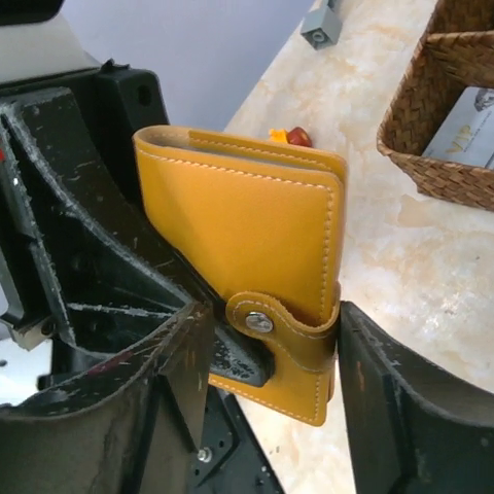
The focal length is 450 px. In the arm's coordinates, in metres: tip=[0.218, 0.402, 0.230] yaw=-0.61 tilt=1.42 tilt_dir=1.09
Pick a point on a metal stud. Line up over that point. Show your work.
Metal stud: pixel (258, 323)
Spot straight below the gripper: (270, 311)
Error right in the picture ≈ -0.004 m
Error up in the picture ≈ -0.004 m
Picture right, in the arm's axes = (cos(yaw), sin(yaw)) = (cos(-0.61), sin(-0.61)) = (0.820, -0.573)
Picture up, in the arm's axes = (-sin(yaw), cos(yaw)) = (0.573, 0.820)
Move = error right × picture right + error up × picture up = -0.004 × (0.820, -0.573) + (-0.004) × (0.573, 0.820) = (-0.006, -0.001) m
Target = tip + move = (0.218, 0.402) + (-0.006, -0.001) = (0.212, 0.401) m
Distance to move = √((-0.006)² + (-0.001)²) = 0.006 m
Lined up before the move (within 0.02 m)? 0.006 < 0.02, so yes
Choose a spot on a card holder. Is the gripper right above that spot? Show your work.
Card holder: pixel (244, 196)
Spot straight below the gripper: (270, 311)
Error right in the picture ≈ 0.016 m (measured parallel to the ground, though from here the point appears left of the landing spot)
Error up in the picture ≈ 0.022 m
Picture right, in the arm's axes = (cos(yaw), sin(yaw)) = (cos(-0.61), sin(-0.61)) = (0.820, -0.573)
Picture up, in the arm's axes = (-sin(yaw), cos(yaw)) = (0.573, 0.820)
Move = error right × picture right + error up × picture up = 0.016 × (0.820, -0.573) + 0.022 × (0.573, 0.820) = (0.026, 0.009) m
Target = tip + move = (0.218, 0.402) + (0.026, 0.009) = (0.244, 0.411) m
Distance to move = √(0.026² + 0.009²) = 0.028 m
Lined up (within 0.02 m)? 0.028 ≥ 0.02, so no
